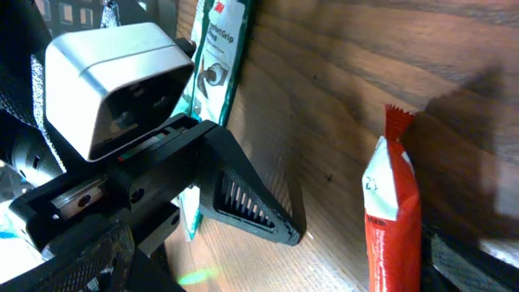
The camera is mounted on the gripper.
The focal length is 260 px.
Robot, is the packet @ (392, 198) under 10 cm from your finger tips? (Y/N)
Y.

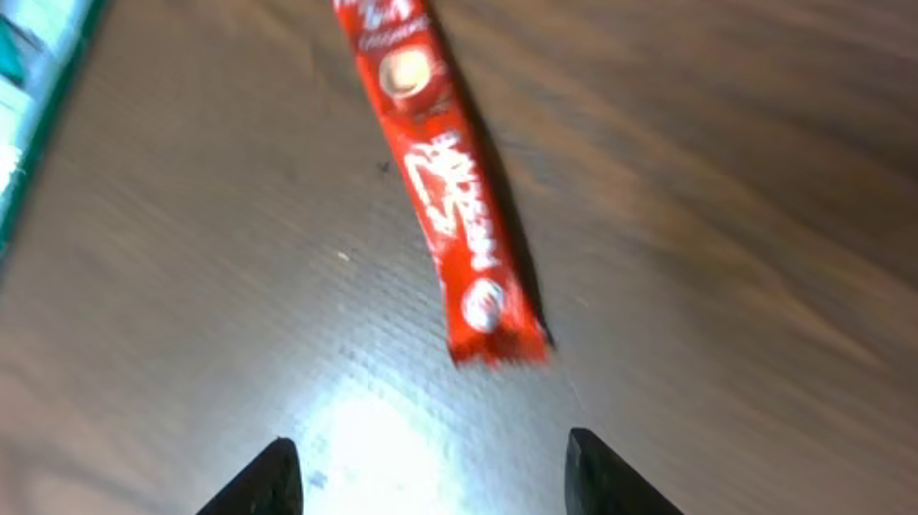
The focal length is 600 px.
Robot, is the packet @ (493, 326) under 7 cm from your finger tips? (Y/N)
N.

